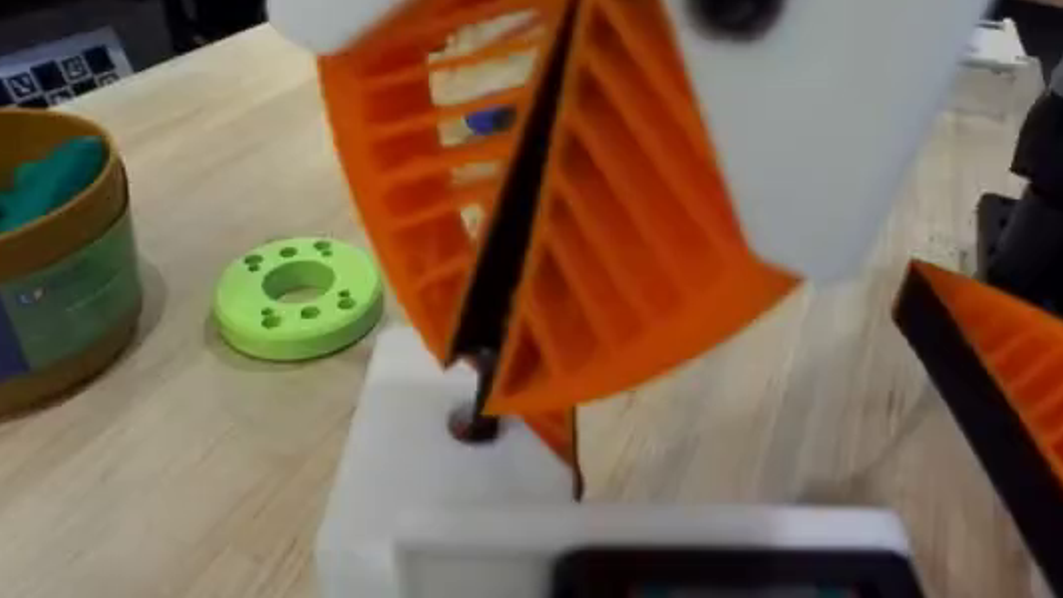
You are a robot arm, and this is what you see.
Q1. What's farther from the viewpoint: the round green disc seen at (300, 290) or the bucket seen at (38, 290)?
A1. The round green disc.

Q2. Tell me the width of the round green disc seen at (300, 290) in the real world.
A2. 85 mm.

